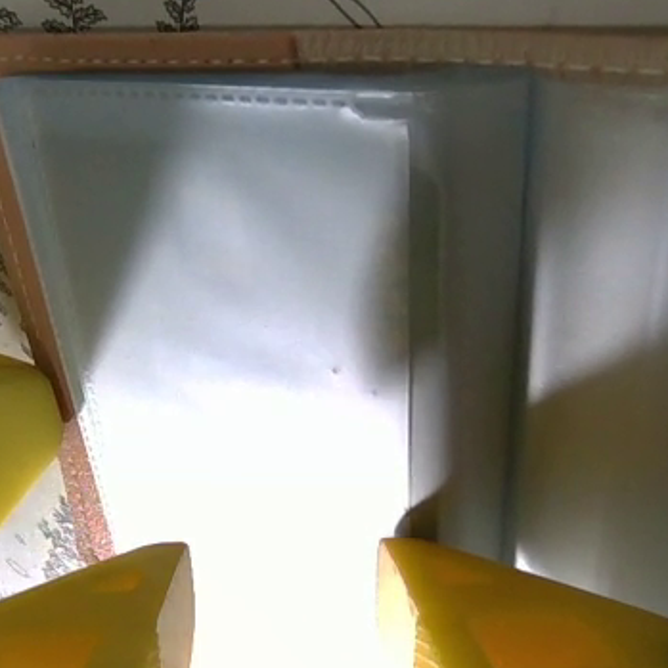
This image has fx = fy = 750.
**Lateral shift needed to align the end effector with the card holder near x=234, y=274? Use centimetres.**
left: 0.6 cm

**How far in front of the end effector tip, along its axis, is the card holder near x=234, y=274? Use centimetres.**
1.0 cm

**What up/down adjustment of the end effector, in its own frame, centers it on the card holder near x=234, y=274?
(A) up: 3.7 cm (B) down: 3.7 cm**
A

